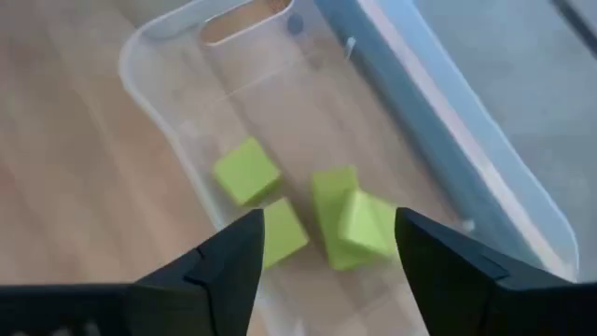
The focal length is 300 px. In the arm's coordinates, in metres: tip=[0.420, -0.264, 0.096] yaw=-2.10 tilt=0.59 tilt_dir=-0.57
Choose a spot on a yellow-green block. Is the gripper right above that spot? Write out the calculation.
Yellow-green block: pixel (247, 174)
Where the gripper would land: (315, 229)
Offset right in the picture ≈ -0.042 m
Offset up in the picture ≈ 0.030 m
Picture right, in the arm's axes = (cos(yaw), sin(yaw)) = (cos(-2.10), sin(-2.10)) = (-0.505, -0.863)
Picture up, in the arm's axes = (-sin(yaw), cos(yaw)) = (0.863, -0.505)
Move = offset right * picture right + offset up * picture up = -0.042 * (-0.505, -0.863) + 0.030 * (0.863, -0.505) = (0.047, 0.021) m
Target = tip + move = (0.420, -0.264) + (0.047, 0.021) = (0.467, -0.243) m
Length of the move = sqrt(0.047^2 + 0.021^2) = 0.051 m
Lined up (within 0.02 m)? 0.051 >= 0.02, so no
